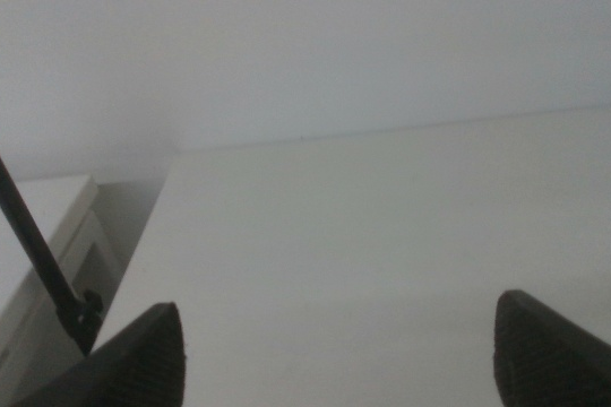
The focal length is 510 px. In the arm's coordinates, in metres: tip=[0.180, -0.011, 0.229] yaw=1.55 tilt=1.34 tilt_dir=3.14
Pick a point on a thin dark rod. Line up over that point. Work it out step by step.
Thin dark rod: pixel (22, 226)
Where the gripper would land: below the image
Gap right in the image ≈ -0.295 m
Gap up in the image ≈ 0.295 m
Image right, in the arm's axes = (cos(yaw), sin(yaw)) = (cos(1.55), sin(1.55)) = (0.021, 1.000)
Image up, in the arm's axes = (-sin(yaw), cos(yaw)) = (-1.000, 0.021)
Move = gap right · image right + gap up · image up = -0.295 · (0.021, 1.000) + 0.295 · (-1.000, 0.021) = (-0.301, -0.289) m
New position = tip + move = (0.180, -0.011) + (-0.301, -0.289) = (-0.121, -0.300) m
Length of the move = √((-0.301)² + (-0.289)²) = 0.417 m
Already lined up (within 0.02 m)? 0.417 ≥ 0.02, so no
